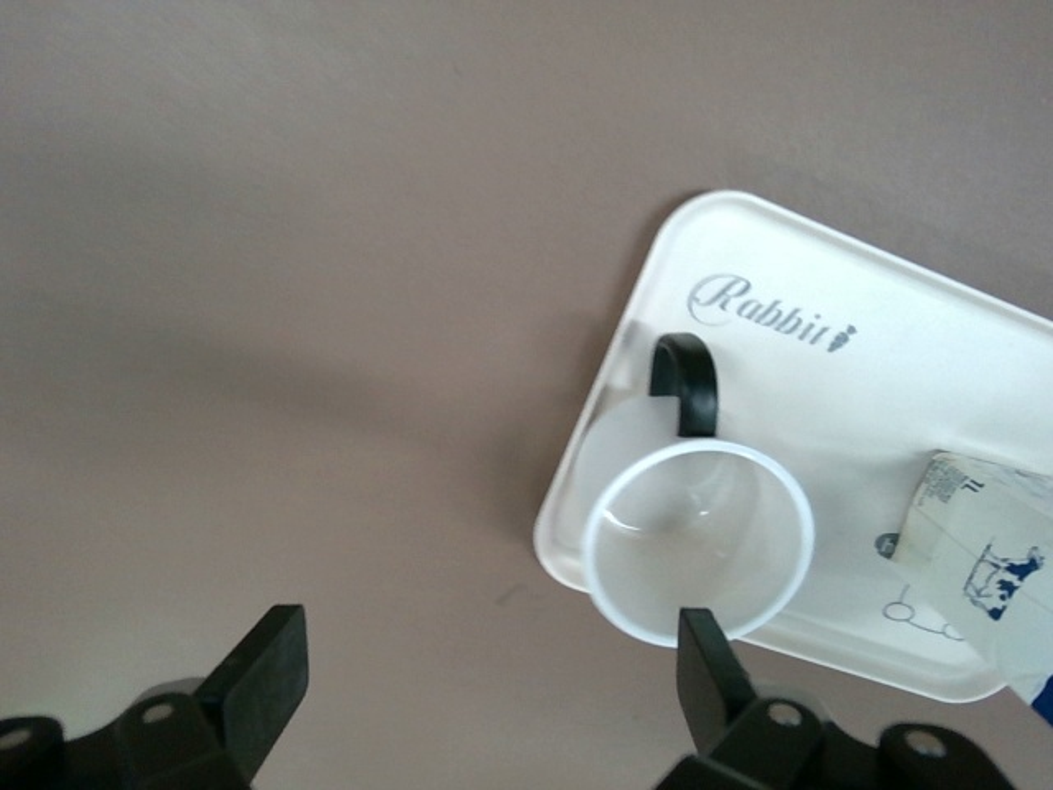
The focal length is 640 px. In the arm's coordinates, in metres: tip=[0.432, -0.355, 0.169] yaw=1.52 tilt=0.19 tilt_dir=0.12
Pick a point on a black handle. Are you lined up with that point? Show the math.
Black handle: at (681, 362)
Spot straight below the gripper: (500, 428)
Offset right in the image ≈ 0.076 m
Offset up in the image ≈ 0.048 m
Image right, in the arm's axes = (cos(yaw), sin(yaw)) = (cos(1.52), sin(1.52)) = (0.051, 0.999)
Image up, in the arm's axes = (-sin(yaw), cos(yaw)) = (-0.999, 0.051)
Move = offset right · image right + offset up · image up = 0.076 · (0.051, 0.999) + 0.048 · (-0.999, 0.051) = (-0.044, 0.078) m
Target = tip + move = (0.432, -0.355) + (-0.044, 0.078) = (0.388, -0.277) m
Length of the move = √((-0.044)² + 0.078²) = 0.090 m
Lined up (within 0.02 m)? 0.090 ≥ 0.02, so no
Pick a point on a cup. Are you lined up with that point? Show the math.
Cup: at (700, 522)
Spot straight below the gripper: (500, 428)
Offset right in the image ≈ 0.106 m
Offset up in the image ≈ -0.055 m
Image right, in the arm's axes = (cos(yaw), sin(yaw)) = (cos(1.52), sin(1.52)) = (0.051, 0.999)
Image up, in the arm's axes = (-sin(yaw), cos(yaw)) = (-0.999, 0.051)
Move = offset right · image right + offset up · image up = 0.106 · (0.051, 0.999) + (-0.055) · (-0.999, 0.051) = (0.060, 0.103) m
Target = tip + move = (0.432, -0.355) + (0.060, 0.103) = (0.492, -0.252) m
Length of the move = √(0.060² + 0.103²) = 0.119 m
Lined up (within 0.02 m)? 0.119 ≥ 0.02, so no
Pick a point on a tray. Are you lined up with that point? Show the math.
Tray: at (864, 362)
Spot straight below the gripper: (500, 428)
Offset right in the image ≈ 0.190 m
Offset up in the image ≈ 0.030 m
Image right, in the arm's axes = (cos(yaw), sin(yaw)) = (cos(1.52), sin(1.52)) = (0.051, 0.999)
Image up, in the arm's axes = (-sin(yaw), cos(yaw)) = (-0.999, 0.051)
Move = offset right · image right + offset up · image up = 0.190 · (0.051, 0.999) + 0.030 · (-0.999, 0.051) = (-0.020, 0.191) m
Target = tip + move = (0.432, -0.355) + (-0.020, 0.191) = (0.412, -0.164) m
Length of the move = √((-0.020)² + 0.191²) = 0.192 m
Lined up (within 0.02 m)? 0.192 ≥ 0.02, so no
